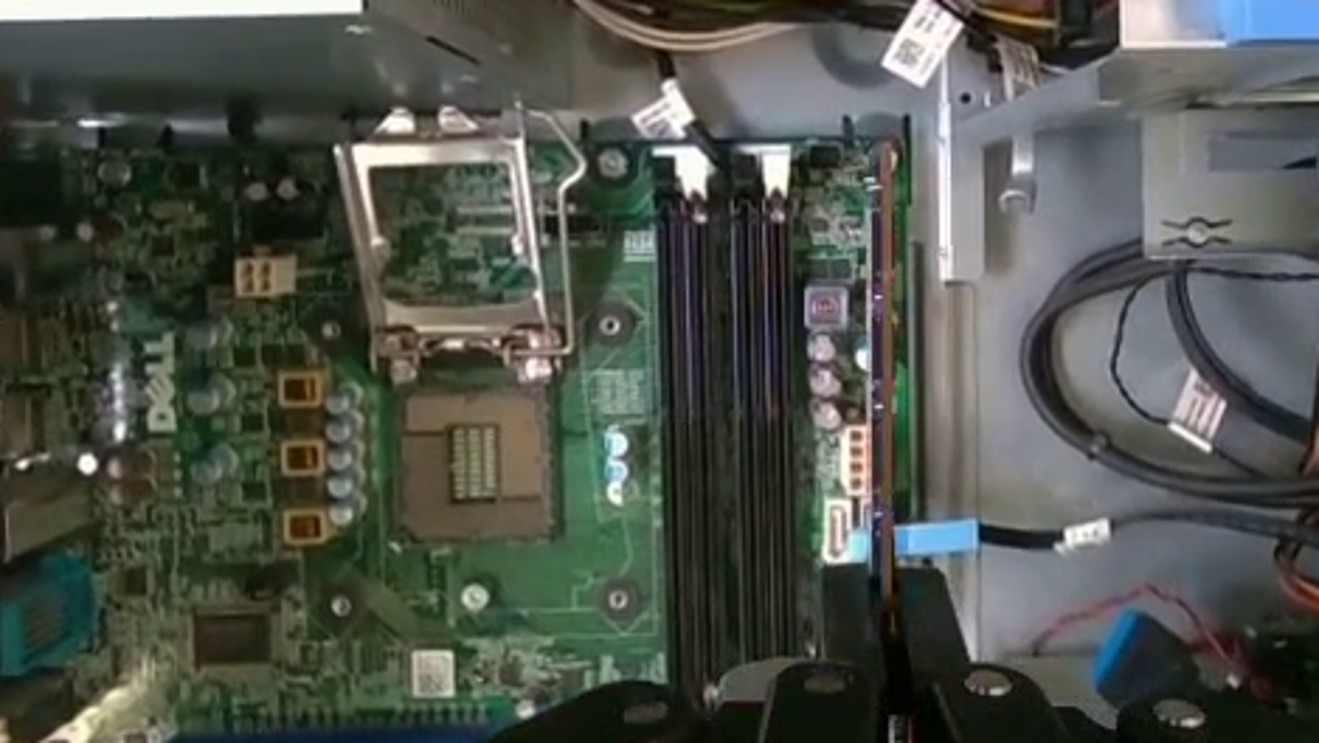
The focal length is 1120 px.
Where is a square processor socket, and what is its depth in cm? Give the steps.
Pixel: (482, 462)
Opposite edges: (401, 467), (553, 462)
Size in the image = √((553 - 401)² + (467 - 462)²) = 152 px
True size ≈ 4.0 cm
Distance = focal length · true size / size in the image = 1120 · 4.0 / 152 = 29.5 cm
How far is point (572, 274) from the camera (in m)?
0.297
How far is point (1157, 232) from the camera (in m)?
0.259
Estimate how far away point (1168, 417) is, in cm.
31.4
